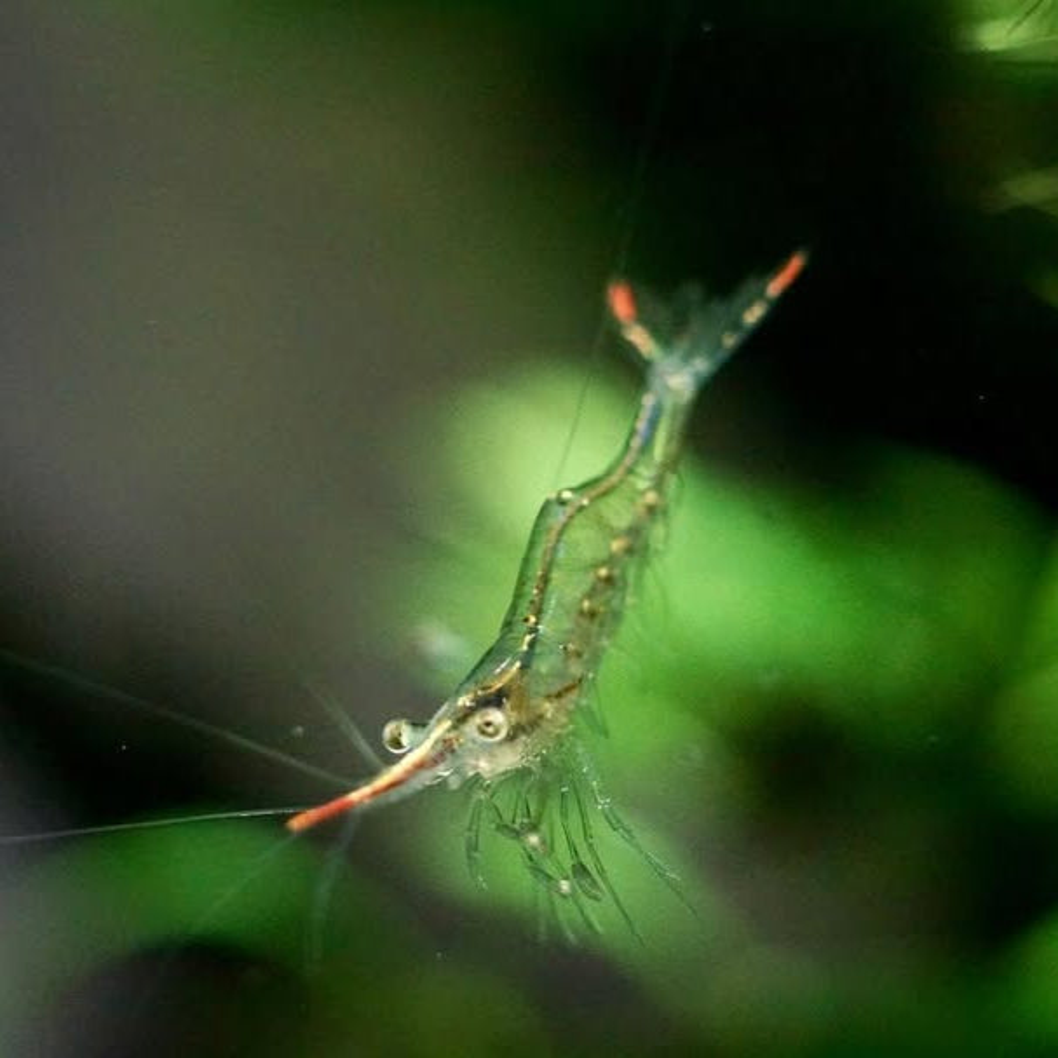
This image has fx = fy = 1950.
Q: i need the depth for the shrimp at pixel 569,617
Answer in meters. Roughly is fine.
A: I'd estimate 0.08m.
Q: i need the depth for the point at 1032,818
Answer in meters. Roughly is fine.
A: I'd estimate 0.08m.
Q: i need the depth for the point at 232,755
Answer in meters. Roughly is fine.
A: I'd estimate 0.08m.
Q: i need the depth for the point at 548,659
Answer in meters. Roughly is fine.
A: I'd estimate 0.08m.
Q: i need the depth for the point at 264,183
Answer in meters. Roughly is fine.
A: I'd estimate 0.09m.
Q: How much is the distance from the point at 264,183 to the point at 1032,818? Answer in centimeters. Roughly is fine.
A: It's about 4cm.
